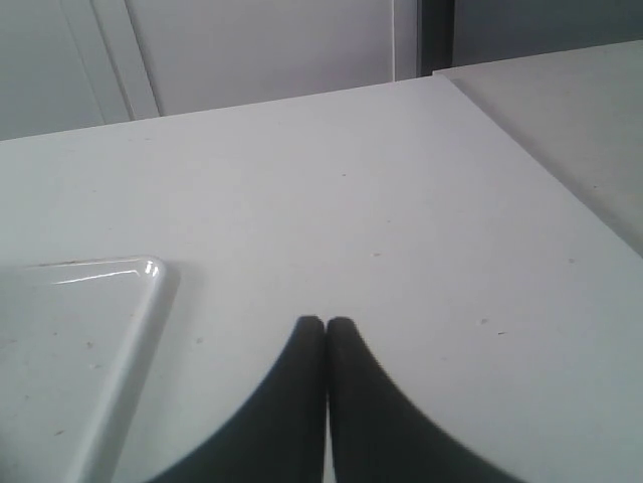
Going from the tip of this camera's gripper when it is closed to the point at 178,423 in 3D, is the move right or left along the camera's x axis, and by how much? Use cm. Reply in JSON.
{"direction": "left", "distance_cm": 8.4}

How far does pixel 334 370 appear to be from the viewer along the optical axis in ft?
0.305

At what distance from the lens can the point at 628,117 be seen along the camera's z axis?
564 mm

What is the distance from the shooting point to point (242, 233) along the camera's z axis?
44.0 cm

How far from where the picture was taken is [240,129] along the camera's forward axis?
0.638 m

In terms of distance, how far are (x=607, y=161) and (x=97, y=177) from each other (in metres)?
0.538

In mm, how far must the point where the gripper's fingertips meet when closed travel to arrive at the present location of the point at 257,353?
215

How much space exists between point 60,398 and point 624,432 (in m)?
0.325

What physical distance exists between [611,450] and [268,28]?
0.747 meters

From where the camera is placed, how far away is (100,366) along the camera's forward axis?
13.15 inches

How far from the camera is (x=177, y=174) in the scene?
0.552 m

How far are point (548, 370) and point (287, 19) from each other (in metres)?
0.691

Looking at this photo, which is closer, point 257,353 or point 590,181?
point 257,353

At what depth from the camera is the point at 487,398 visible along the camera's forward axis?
0.914ft

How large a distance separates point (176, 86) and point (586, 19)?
71.3cm

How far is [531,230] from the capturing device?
39.9cm

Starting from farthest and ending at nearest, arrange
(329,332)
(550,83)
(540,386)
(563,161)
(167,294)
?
(550,83) → (563,161) → (167,294) → (540,386) → (329,332)

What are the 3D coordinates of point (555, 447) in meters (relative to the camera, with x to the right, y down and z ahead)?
(0.119, 0.115, 0.253)

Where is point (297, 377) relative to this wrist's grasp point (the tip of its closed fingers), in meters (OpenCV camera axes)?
(-0.003, -0.004, -0.034)

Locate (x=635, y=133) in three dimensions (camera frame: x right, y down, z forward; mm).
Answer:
(334, -91, 530)

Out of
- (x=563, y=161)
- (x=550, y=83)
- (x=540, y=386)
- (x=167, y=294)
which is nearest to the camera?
(x=540, y=386)

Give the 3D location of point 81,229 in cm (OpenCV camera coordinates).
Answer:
(-22.9, 1.0, 47.8)

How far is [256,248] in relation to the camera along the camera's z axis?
420 mm

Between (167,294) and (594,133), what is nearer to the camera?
(167,294)

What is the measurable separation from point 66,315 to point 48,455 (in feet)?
0.393

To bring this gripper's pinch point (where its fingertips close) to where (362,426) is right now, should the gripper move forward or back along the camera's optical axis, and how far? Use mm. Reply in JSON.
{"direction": "back", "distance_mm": 48}

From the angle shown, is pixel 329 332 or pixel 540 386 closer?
pixel 329 332
